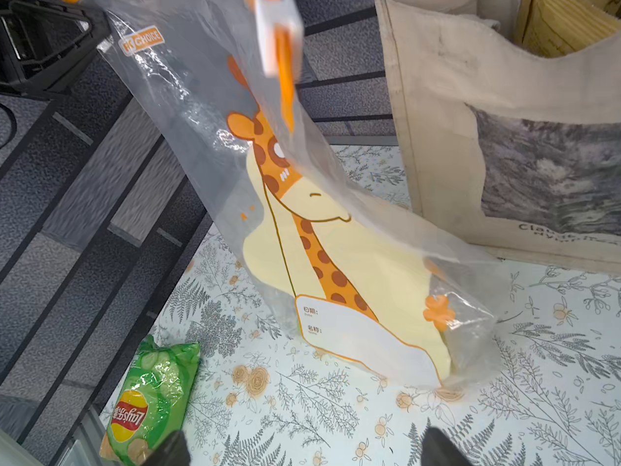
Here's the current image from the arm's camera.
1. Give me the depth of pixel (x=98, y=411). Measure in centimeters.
68.0 cm
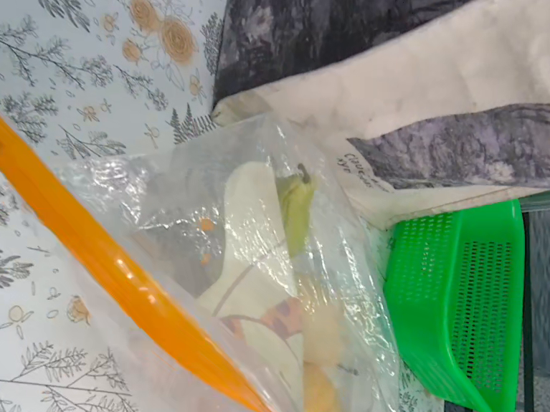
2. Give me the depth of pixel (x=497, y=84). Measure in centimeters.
40.3 cm
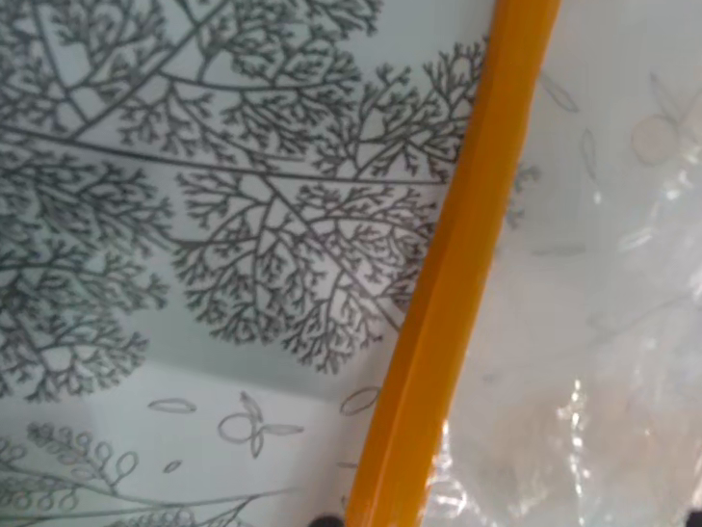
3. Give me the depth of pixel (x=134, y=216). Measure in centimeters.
10.1 cm
